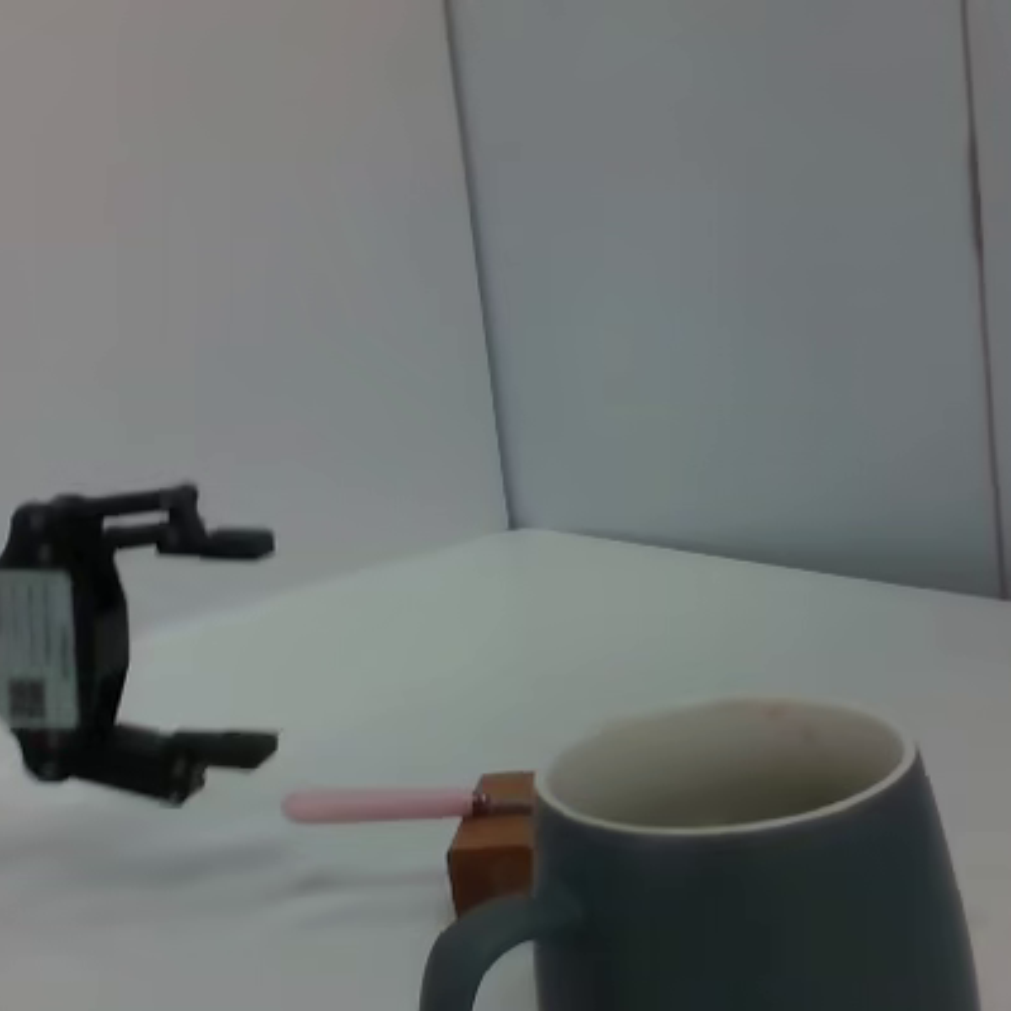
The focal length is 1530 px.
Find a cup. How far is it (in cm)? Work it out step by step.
Location: (772, 974)
Opposite edges: (430, 956), (969, 956)
Apparent span = 969 - 430 = 539 px
Physical span ≈ 10.9 cm
Depth = focal length · physical span / apparent span = 1530 · 10.9 / 539 = 30.9 cm
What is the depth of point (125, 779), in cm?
50.5
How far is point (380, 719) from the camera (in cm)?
67.6
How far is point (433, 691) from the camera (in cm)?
70.7
